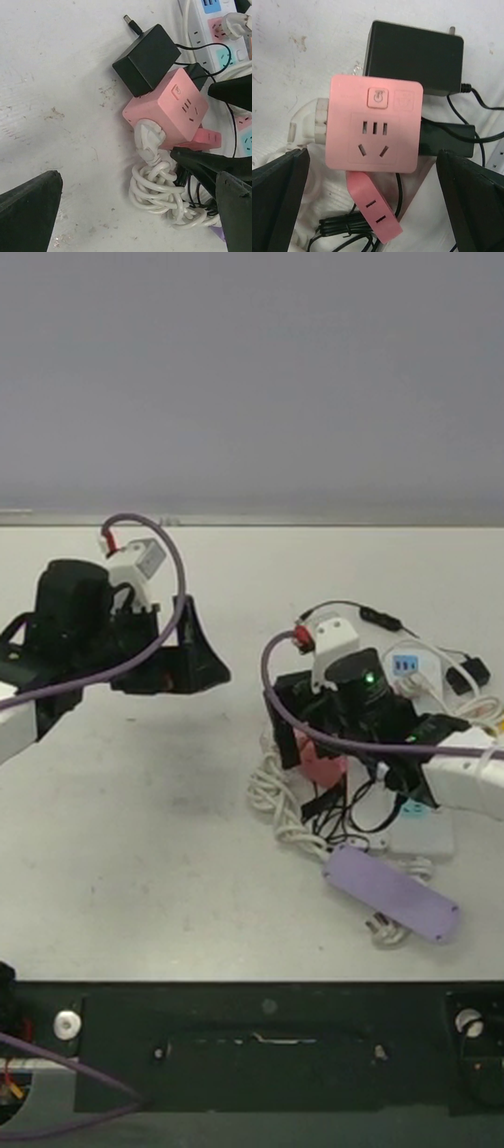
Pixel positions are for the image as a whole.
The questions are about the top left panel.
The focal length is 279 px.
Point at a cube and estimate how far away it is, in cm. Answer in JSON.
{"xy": [168, 112], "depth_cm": 27.4}
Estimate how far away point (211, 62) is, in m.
0.38
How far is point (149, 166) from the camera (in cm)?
31.2
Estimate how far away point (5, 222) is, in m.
0.09
